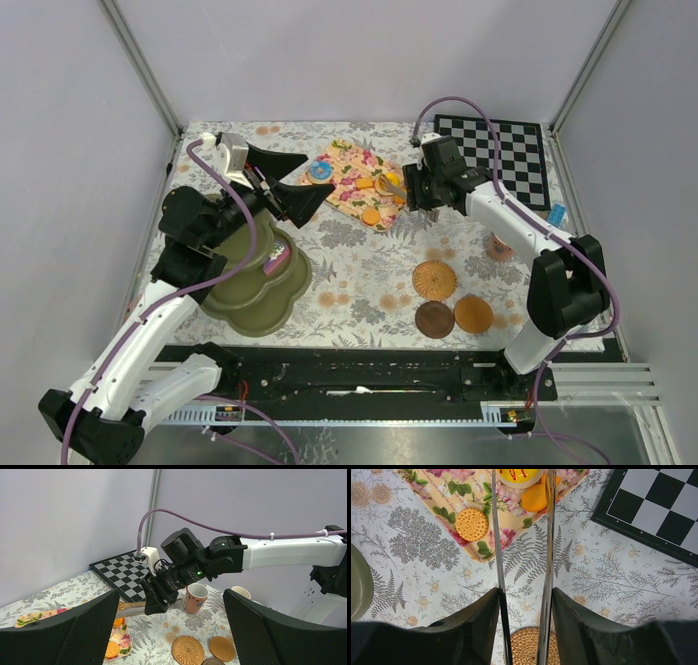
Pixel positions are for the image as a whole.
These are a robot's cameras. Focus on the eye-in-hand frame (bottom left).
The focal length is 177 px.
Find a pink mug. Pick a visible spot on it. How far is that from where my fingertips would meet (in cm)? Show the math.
Where the fingertips would meet: at (171, 591), depth ≈ 14.9 cm
Pink mug: at (195, 597), depth ≈ 63.1 cm
Ahead = object depth - fingertip depth = 63.1 - 14.9 = 48.2 cm
Right of the fingertips ≈ 7.9 cm
Down from the fingertips ≈ 8.6 cm
Straight-line distance = √(ahead² + right² + down²) = √(48.2² + 7.9² + 8.6²) = 49.6 cm
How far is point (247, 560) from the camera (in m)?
0.346
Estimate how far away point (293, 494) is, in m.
0.620
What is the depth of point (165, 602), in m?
0.437
